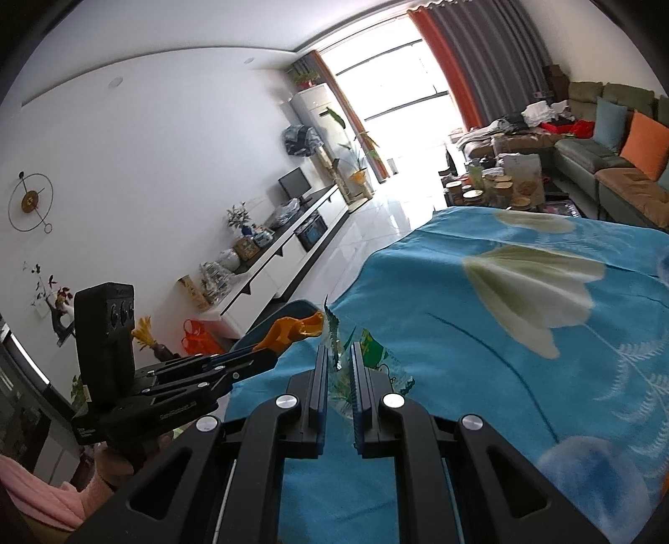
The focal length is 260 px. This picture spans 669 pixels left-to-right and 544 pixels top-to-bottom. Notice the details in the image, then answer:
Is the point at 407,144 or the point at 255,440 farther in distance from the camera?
the point at 407,144

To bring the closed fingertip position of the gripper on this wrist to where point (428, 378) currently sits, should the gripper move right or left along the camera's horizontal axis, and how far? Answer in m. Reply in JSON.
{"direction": "right", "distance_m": 0.070}

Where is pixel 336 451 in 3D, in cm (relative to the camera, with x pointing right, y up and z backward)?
(0.0, -12.2, -16.5)

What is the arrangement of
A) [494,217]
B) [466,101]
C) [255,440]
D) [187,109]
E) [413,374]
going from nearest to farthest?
[255,440] < [413,374] < [494,217] < [187,109] < [466,101]

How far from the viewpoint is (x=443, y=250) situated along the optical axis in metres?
0.30

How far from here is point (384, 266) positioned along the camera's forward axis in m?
0.32

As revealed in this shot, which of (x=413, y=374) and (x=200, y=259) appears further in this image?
(x=200, y=259)

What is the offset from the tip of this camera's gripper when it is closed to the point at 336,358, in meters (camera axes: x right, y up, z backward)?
(-0.001, 0.000, -0.002)

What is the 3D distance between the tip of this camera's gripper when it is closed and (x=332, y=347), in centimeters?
0.9

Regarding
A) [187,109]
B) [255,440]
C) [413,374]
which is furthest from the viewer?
[187,109]

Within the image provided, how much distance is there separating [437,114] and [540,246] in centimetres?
407.8

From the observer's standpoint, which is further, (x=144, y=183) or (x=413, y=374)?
(x=144, y=183)

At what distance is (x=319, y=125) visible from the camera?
290.2 centimetres

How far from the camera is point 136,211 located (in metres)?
1.44

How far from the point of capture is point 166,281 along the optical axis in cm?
162.5

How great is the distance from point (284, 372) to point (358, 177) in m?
3.32

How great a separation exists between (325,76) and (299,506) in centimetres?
412.2

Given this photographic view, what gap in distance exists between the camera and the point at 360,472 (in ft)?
0.47

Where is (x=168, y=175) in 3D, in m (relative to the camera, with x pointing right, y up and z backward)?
(-1.403, 0.948, -1.651)

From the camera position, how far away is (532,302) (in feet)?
0.57

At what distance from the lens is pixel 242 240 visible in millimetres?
2045

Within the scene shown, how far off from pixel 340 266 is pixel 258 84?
2.71 metres

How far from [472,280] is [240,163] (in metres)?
2.64

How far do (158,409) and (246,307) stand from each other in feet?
5.72

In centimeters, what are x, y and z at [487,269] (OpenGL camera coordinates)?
(14.9, 2.0, -22.1)

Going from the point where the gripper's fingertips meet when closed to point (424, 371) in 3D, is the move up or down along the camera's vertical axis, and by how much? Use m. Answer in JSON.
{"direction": "down", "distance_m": 0.029}

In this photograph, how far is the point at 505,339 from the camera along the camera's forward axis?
6.66 inches
